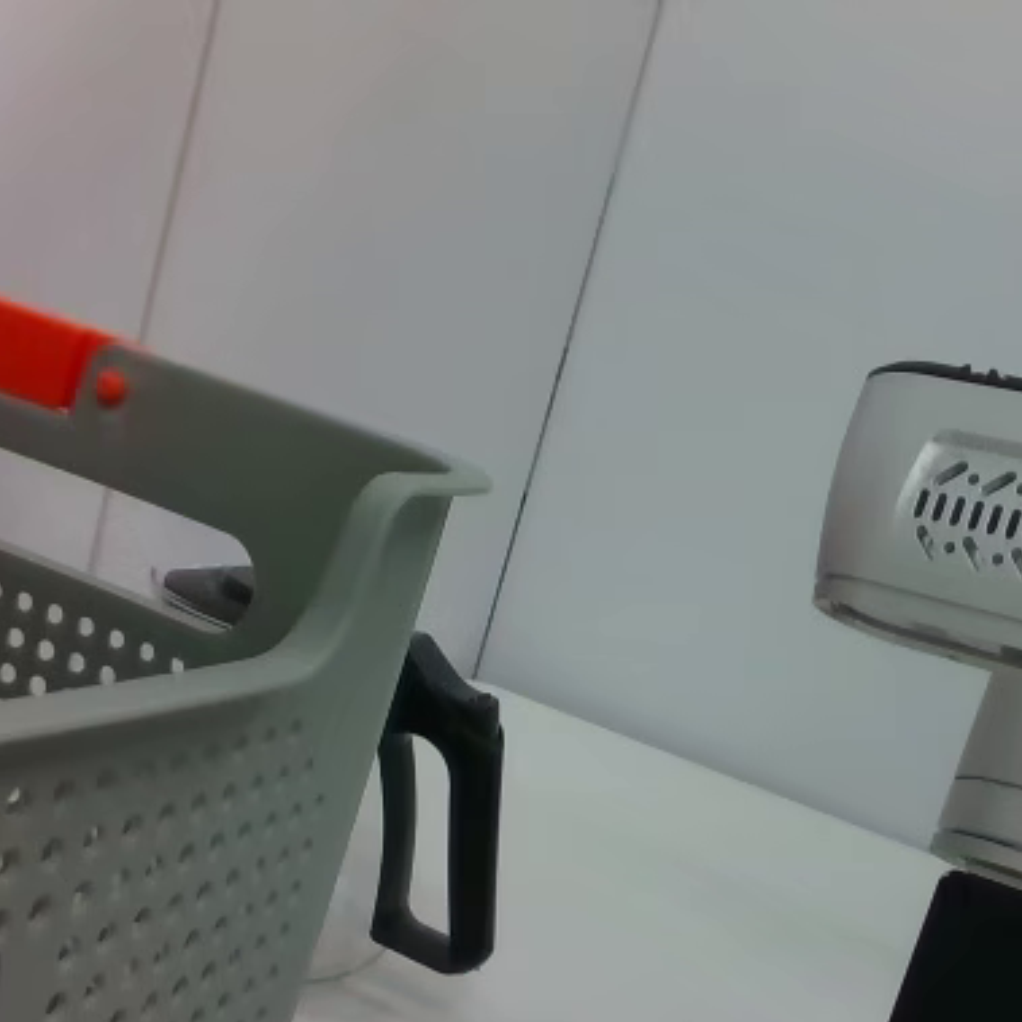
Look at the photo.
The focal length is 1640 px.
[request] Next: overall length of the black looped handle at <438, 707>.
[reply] around 3.9 inches
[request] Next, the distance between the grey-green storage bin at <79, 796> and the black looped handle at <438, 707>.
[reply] around 9.7 inches
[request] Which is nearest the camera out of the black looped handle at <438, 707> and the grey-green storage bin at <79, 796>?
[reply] the grey-green storage bin
